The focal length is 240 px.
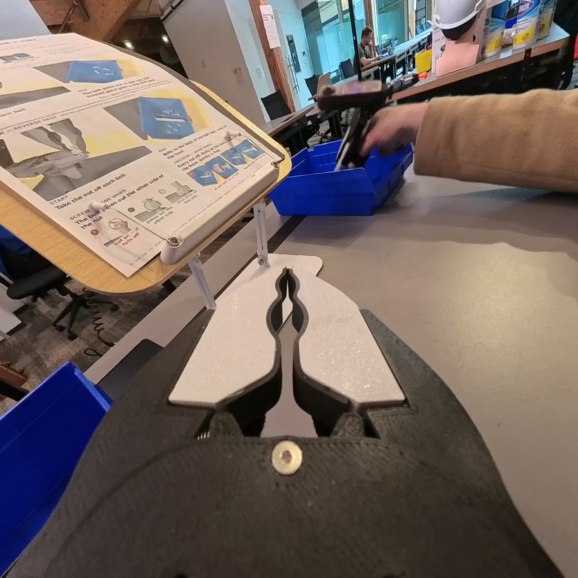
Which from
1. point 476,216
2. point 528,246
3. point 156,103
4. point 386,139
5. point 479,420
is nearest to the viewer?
point 479,420

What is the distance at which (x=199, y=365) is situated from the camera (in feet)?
0.237

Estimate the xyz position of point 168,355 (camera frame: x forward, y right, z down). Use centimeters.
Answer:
(7.6, -3.8, 2.1)

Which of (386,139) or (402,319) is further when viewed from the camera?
(386,139)

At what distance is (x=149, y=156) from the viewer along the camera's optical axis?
29.6 cm

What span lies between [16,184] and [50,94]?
150 mm

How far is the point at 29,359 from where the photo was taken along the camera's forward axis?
2.179 metres

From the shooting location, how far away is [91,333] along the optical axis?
7.070ft

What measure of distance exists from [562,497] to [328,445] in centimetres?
22.5

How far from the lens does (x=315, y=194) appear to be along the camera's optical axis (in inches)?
21.14

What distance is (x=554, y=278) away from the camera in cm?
26.9

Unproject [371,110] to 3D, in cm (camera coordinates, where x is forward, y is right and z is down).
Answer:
(44.0, 15.0, -32.4)

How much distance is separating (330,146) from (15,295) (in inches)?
102.56

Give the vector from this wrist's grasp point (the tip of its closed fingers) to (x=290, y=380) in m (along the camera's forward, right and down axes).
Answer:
(0.144, 0.001, 0.119)

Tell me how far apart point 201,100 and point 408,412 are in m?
0.479

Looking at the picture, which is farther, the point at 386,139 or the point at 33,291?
the point at 33,291

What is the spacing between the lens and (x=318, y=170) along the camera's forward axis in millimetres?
715

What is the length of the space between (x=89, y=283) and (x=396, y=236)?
42.6 centimetres

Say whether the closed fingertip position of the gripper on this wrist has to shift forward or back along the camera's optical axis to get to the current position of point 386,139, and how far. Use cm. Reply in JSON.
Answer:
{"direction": "forward", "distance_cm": 29.5}

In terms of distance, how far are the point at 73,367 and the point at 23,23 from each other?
5128 millimetres

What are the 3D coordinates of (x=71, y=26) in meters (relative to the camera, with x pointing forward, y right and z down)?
(4.844, -4.351, -5.235)

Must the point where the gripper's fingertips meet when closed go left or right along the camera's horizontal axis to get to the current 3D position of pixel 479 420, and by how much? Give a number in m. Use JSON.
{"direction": "right", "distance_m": 0.158}

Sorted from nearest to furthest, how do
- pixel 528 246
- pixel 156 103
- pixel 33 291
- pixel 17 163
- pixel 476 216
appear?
1. pixel 17 163
2. pixel 528 246
3. pixel 156 103
4. pixel 476 216
5. pixel 33 291

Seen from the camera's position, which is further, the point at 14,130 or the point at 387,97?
the point at 387,97

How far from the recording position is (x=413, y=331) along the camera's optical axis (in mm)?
279

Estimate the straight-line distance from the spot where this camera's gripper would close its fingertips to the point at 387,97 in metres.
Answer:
0.489

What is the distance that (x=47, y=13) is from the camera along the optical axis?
13.375 ft
